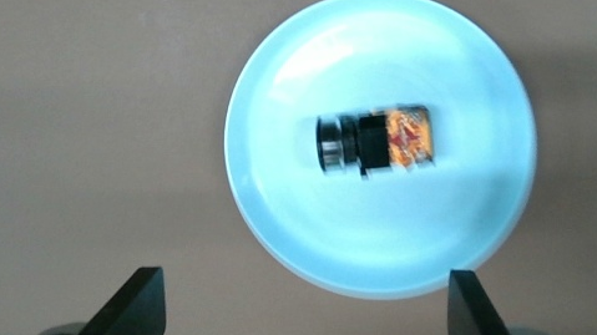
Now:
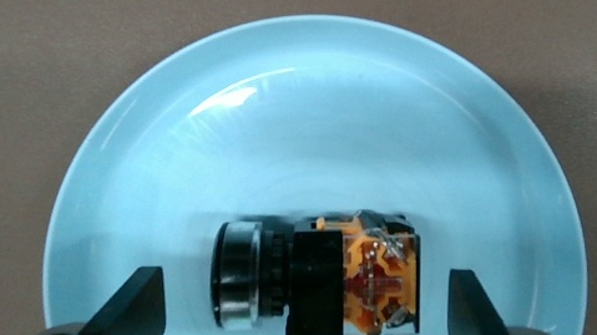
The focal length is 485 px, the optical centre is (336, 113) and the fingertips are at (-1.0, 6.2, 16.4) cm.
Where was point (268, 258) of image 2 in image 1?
[346, 132]
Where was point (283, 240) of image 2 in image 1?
[353, 122]
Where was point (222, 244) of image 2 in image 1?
[320, 127]
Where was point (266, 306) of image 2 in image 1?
[348, 158]
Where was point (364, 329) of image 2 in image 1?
[401, 162]
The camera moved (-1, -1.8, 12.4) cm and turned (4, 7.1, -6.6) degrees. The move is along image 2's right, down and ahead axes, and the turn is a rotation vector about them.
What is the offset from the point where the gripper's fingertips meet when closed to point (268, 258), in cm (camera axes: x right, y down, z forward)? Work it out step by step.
Match in image 1: (346, 132)
Lens distortion: small
With the camera's turn undone = (346, 132) rotated by (-4, -7.1, 6.6) degrees = (281, 164)
Parallax in y = 164 - 258 = -94 px
Pixels from centre = 164 - 113 = 51 px
Depth = (focal length * move down - pixels from centre * move ahead) / parallax = (485 * (-1.8) - 51 * 12.4) / (-94) = (-873 - 632.4) / (-94) = -1505.4 / (-94) = 16.0 cm
Right of the camera = (x - centre x) * depth / focal length = (268 - 336) * 16.0 / 485 = -2.2 cm
Down from the camera = (y - centre y) * depth / focal length = (258 - 113) * 16.0 / 485 = 4.8 cm
From the fingertips = (right, down, depth) - fingertips = (-2.2, 4.8, 16.0) - (-1.0, 6.2, 16.4) = (-1.2, -1.4, -0.4) cm
Between the fingers? maybe
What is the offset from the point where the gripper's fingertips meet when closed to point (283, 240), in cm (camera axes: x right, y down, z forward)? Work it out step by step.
Match in image 1: (353, 122)
Lens distortion: small
With the camera's turn undone = (353, 122) rotated by (-4, -7.1, 6.6) degrees = (290, 154)
Parallax in y = 154 - 240 = -86 px
Pixels from centre = 154 - 113 = 41 px
Depth = (focal length * move down - pixels from centre * move ahead) / parallax = (485 * (-1.8) - 41 * 12.4) / (-86) = (-873 - 508.4) / (-86) = -1381.4 / (-86) = 16.1 cm
Right of the camera = (x - centre x) * depth / focal length = (283 - 336) * 16.1 / 485 = -1.8 cm
Down from the camera = (y - centre y) * depth / focal length = (240 - 113) * 16.1 / 485 = 4.2 cm
From the fingertips = (right, down, depth) - fingertips = (-1.8, 4.2, 16.1) - (-1.0, 6.2, 16.4) = (-0.8, -2.0, -0.3) cm
Between the fingers? no
